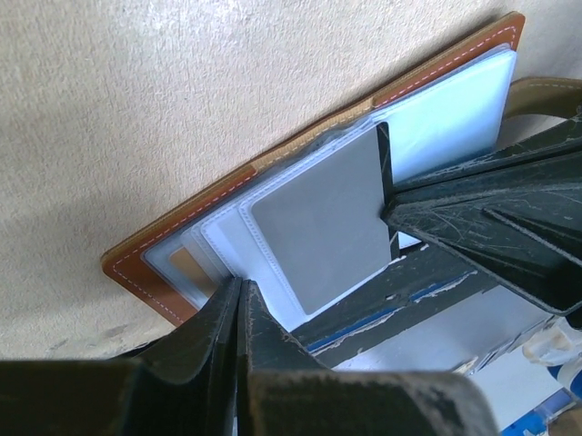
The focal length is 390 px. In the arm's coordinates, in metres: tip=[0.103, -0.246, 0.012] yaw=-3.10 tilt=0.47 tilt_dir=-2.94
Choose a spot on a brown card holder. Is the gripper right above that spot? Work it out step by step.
Brown card holder: at (125, 267)
Going straight down, the gripper lands at: (229, 267)
Error right in the image: about -0.037 m
Error up in the image: about 0.022 m
Image right, in the arm's axes = (cos(yaw), sin(yaw)) = (cos(-3.10), sin(-3.10)) = (-0.999, -0.042)
Image up, in the arm's axes = (-sin(yaw), cos(yaw)) = (0.042, -0.999)
Move = error right * image right + error up * image up = -0.037 * (-0.999, -0.042) + 0.022 * (0.042, -0.999) = (0.038, -0.020) m
Target = tip + move = (0.103, -0.246) + (0.038, -0.020) = (0.141, -0.266) m
Length of the move = sqrt(0.038^2 + (-0.020)^2) = 0.043 m
Lined up (within 0.02 m)? 0.043 >= 0.02, so no
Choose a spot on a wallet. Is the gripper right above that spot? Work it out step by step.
Wallet: at (301, 195)
Going straight down, the gripper lands at: (229, 267)
Error right in the image: about 0.025 m
Error up in the image: about 0.033 m
Image right, in the arm's axes = (cos(yaw), sin(yaw)) = (cos(-3.10), sin(-3.10)) = (-0.999, -0.042)
Image up, in the arm's axes = (-sin(yaw), cos(yaw)) = (0.042, -0.999)
Move = error right * image right + error up * image up = 0.025 * (-0.999, -0.042) + 0.033 * (0.042, -0.999) = (-0.024, -0.034) m
Target = tip + move = (0.103, -0.246) + (-0.024, -0.034) = (0.079, -0.280) m
Length of the move = sqrt((-0.024)^2 + (-0.034)^2) = 0.042 m
Lined up (within 0.02 m)? 0.042 >= 0.02, so no
